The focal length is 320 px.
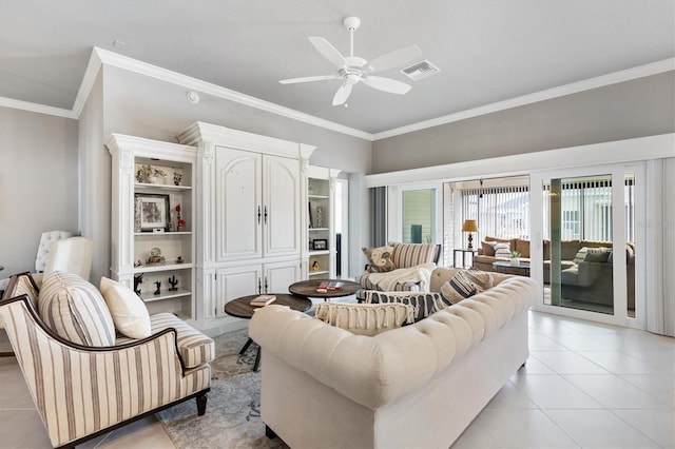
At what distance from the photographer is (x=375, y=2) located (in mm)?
2529

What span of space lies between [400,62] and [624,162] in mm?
3155

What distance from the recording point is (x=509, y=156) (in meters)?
4.58

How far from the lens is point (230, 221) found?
3.73 meters

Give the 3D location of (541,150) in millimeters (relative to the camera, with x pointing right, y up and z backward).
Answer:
(2789, 1016, -4383)

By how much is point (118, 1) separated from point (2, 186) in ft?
11.8

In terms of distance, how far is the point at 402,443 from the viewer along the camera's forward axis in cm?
138

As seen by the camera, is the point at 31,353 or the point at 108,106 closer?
the point at 31,353

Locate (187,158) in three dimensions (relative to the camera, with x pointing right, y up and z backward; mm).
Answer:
(-1678, 736, -3580)

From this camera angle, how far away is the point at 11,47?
123 inches

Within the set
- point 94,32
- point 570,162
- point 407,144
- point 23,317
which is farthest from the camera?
point 407,144

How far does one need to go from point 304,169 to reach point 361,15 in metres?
2.12

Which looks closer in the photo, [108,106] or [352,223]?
[108,106]

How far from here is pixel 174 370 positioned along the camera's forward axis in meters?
1.99

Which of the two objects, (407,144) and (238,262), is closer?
(238,262)

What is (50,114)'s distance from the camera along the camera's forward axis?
184 inches

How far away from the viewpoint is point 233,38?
9.99ft

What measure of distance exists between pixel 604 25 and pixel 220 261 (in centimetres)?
438

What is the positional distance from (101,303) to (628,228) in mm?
5235

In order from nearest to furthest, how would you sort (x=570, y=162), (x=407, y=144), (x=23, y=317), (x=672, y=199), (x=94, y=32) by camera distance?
(x=23, y=317) → (x=94, y=32) → (x=672, y=199) → (x=570, y=162) → (x=407, y=144)

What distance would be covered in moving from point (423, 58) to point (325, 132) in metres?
2.53

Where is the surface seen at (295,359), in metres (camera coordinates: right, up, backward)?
(-0.19, -0.63, -1.50)

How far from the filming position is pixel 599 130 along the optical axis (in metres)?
3.94
